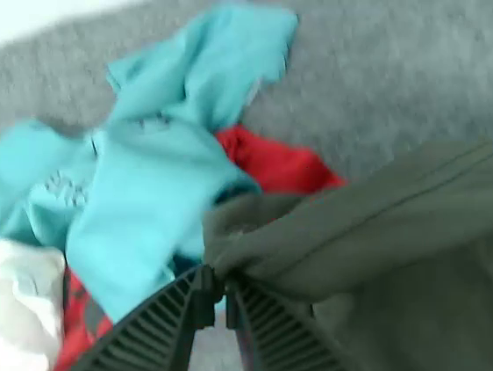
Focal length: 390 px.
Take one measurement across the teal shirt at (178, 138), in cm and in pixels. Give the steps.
Physical span ≈ 21.4 cm
Opposite edges: (36, 244), (287, 59)
Apparent span = √((287 - 36)² + (244 - 59)²) = 312 px
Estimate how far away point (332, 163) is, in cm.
27.7
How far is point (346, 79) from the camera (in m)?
0.28
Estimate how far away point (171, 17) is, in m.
0.31
